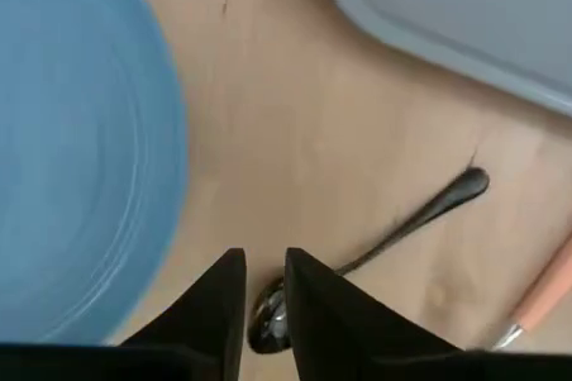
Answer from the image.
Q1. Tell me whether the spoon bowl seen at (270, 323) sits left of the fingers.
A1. No

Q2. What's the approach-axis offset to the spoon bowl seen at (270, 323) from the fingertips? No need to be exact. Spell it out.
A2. Four inches

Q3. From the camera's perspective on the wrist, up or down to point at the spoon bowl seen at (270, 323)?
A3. Down

